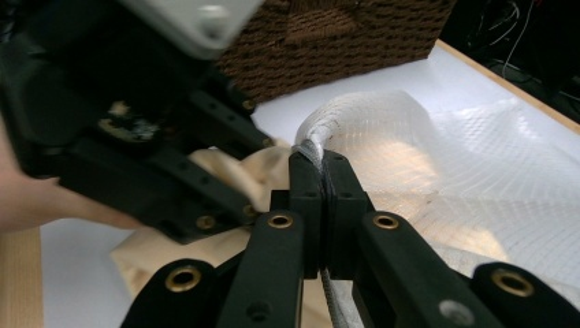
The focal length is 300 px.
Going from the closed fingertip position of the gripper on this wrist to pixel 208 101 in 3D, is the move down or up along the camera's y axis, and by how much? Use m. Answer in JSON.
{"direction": "up", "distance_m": 0.035}

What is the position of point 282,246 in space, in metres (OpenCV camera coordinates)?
(-0.002, 0.018, 0.064)

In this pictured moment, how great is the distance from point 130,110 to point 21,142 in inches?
1.24

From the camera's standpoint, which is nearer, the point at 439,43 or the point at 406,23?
the point at 406,23

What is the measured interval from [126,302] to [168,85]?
170 millimetres

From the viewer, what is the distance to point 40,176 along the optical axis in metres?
0.096

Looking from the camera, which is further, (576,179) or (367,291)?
(576,179)

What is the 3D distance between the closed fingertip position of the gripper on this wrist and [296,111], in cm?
21.4

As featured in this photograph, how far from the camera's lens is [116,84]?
8.6 cm

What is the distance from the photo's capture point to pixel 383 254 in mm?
62

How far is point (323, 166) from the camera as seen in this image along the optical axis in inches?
4.00

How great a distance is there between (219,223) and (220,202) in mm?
13

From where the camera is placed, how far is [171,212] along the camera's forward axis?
0.113 meters

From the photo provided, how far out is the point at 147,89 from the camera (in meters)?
0.086

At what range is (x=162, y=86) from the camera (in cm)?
8.5

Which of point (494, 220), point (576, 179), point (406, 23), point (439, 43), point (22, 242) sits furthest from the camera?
point (439, 43)

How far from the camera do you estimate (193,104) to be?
13.2 centimetres

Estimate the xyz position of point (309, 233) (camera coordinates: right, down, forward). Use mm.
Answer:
(6, 19, 82)

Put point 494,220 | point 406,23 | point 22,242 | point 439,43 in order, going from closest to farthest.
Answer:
point 22,242, point 494,220, point 406,23, point 439,43

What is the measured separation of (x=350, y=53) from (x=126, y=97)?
285mm

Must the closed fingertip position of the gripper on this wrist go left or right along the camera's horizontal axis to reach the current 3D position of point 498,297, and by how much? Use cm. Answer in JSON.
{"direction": "right", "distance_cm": 2.8}

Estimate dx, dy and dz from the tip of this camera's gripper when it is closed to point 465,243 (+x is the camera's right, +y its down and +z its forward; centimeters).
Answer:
(12.6, 5.5, 11.3)

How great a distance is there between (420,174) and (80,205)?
0.240 metres

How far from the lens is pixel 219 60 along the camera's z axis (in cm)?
25.6

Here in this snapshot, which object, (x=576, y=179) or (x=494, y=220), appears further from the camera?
(x=576, y=179)

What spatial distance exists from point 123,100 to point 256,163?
58 mm

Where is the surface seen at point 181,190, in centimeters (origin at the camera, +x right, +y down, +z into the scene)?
(-4.0, 1.0, 11.0)
